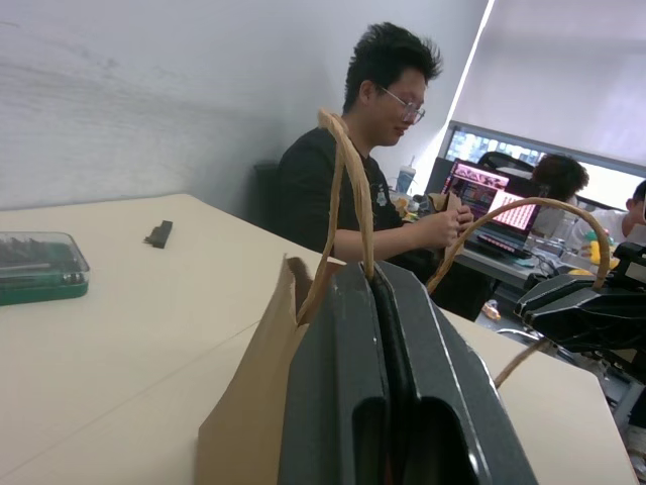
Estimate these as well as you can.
<question>How far does the camera sit from the spot at pixel (430, 222) (centimetres)?</question>
<answer>86.8 cm.</answer>
<question>How far does the camera sit from the spot at pixel (65, 70) (centimetres)?</question>
<answer>62.2 cm.</answer>
<question>How far does the camera sit from the spot at pixel (373, 127) (centimetres)?</question>
<answer>93.4 cm.</answer>
